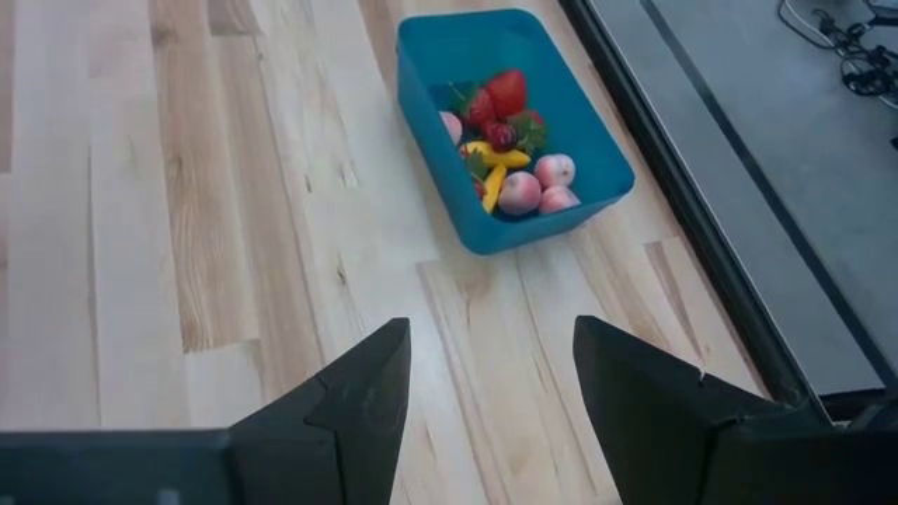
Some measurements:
Determine whether the gripper is lined up with the teal tupperware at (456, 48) to a tolerance of 0.05 m.
1) Yes 2) No
=> 2
If the end effector travels 0.6 m straight along where it's pointed, does it stop short of the teal tupperware?
1) No 2) Yes
=> 1
